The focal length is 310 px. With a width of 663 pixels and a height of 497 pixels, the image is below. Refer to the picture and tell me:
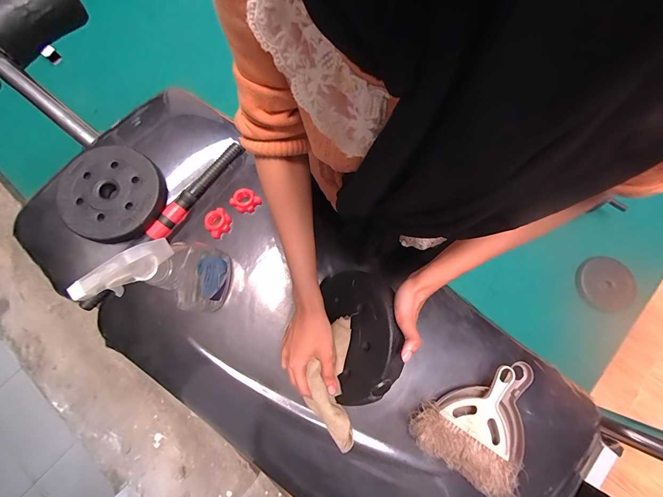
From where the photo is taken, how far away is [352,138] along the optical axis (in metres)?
0.206

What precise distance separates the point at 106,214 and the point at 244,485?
0.930 metres

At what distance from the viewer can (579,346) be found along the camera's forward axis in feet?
3.786

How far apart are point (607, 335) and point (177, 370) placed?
1469 mm

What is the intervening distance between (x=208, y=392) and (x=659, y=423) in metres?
1.634

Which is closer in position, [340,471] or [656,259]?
[340,471]

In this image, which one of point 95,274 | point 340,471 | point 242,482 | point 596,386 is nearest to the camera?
point 95,274

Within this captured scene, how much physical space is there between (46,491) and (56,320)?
0.692 metres

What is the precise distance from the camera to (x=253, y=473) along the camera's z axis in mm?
988

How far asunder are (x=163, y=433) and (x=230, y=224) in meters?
0.881

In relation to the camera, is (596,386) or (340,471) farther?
(596,386)

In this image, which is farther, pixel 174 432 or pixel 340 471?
pixel 174 432

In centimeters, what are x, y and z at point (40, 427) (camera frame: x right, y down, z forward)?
(-115.3, 71.0, 121.3)

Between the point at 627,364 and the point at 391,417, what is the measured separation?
3.908ft

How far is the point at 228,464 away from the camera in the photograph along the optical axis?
0.978 metres

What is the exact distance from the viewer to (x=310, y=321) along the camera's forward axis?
1.274 ft

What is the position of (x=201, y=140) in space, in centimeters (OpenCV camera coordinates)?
(-26.3, -21.8, 61.8)

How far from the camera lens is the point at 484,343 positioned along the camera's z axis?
538 millimetres

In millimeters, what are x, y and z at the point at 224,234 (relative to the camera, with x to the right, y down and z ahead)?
(-184, -24, 527)

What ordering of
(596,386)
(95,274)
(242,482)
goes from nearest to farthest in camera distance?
(95,274) < (242,482) < (596,386)

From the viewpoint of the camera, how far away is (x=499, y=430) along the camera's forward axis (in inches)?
18.94

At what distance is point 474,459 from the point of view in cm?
45.5

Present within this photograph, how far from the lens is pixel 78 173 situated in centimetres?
54.0
